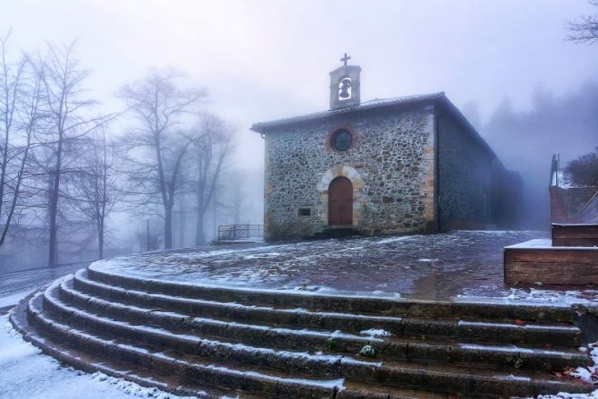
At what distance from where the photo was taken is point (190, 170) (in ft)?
90.2

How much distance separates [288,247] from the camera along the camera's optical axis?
1122 centimetres

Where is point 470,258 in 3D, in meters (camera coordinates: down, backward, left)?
(1.14, -7.22, -3.36)

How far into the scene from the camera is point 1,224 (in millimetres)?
16875

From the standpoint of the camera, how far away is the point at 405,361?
3.26 m

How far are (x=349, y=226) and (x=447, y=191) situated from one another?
379 centimetres

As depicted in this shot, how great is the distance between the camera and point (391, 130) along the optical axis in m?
13.0

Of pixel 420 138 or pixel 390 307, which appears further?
pixel 420 138

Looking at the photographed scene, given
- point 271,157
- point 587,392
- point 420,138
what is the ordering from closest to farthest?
point 587,392 → point 420,138 → point 271,157

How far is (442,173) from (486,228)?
26.6ft

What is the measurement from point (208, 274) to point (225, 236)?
13.8 metres

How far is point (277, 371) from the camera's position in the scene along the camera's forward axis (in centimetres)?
344

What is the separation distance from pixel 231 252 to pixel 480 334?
7.76 m

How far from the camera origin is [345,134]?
13.9 meters

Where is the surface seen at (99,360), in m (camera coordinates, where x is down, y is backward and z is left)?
(1.81, -4.14, 2.23)

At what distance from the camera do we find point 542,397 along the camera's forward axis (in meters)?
2.72

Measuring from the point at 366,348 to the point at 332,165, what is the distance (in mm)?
10900

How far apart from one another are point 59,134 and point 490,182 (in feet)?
71.5

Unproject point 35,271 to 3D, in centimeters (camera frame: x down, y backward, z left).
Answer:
(272, -1395, 995)

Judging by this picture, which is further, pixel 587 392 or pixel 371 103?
pixel 371 103

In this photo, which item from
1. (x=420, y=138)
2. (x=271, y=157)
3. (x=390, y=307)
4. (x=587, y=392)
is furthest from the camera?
(x=271, y=157)

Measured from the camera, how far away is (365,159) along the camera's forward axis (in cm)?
1340

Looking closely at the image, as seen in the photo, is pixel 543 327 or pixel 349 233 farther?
pixel 349 233
